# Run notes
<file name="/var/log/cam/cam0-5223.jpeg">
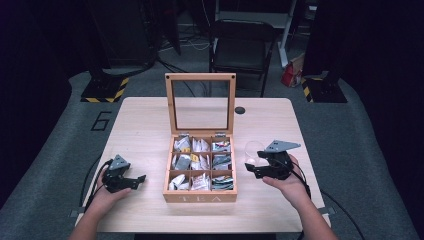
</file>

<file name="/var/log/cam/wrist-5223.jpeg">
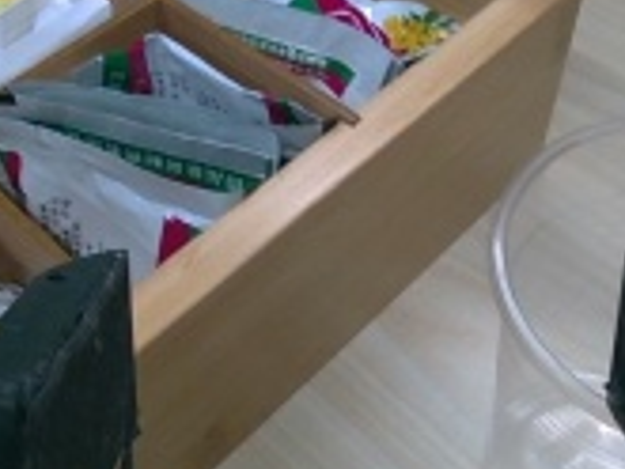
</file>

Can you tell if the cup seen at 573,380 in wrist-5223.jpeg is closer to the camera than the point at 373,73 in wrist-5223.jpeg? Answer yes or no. yes
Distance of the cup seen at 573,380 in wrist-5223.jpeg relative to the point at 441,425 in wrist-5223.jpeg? approximately 4.0 inches
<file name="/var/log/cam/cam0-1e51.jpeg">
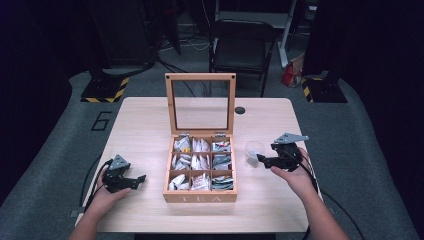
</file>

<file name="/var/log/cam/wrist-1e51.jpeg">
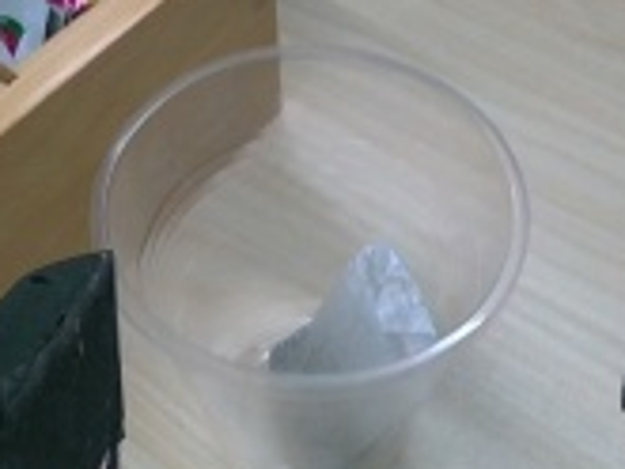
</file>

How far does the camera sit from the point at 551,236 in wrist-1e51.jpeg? approximately 9.6 inches
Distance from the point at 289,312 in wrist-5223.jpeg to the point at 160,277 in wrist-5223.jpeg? approximately 1.6 inches
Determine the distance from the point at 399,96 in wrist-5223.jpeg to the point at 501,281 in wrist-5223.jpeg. approximately 2.7 inches
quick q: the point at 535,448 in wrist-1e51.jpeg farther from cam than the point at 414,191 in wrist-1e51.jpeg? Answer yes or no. yes
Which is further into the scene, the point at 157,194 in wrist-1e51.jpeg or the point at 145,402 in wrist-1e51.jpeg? the point at 145,402 in wrist-1e51.jpeg
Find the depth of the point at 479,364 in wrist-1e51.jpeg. approximately 8.7 inches
